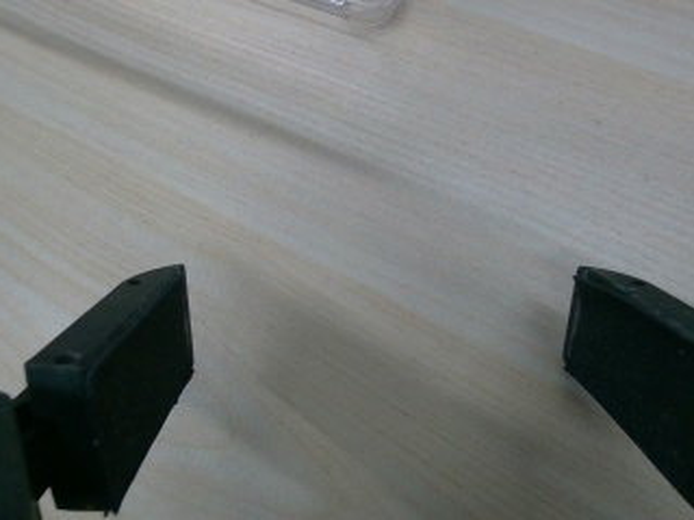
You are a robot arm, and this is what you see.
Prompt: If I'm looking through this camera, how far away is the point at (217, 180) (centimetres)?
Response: 13.3 cm.

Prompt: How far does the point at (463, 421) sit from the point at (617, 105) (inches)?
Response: 3.5 in.

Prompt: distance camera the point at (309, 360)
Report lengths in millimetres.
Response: 118 mm.

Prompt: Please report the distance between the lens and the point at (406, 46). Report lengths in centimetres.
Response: 13.3 cm.

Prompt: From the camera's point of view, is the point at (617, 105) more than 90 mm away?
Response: Yes.

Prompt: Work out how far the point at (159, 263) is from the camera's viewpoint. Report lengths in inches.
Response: 5.2 in.

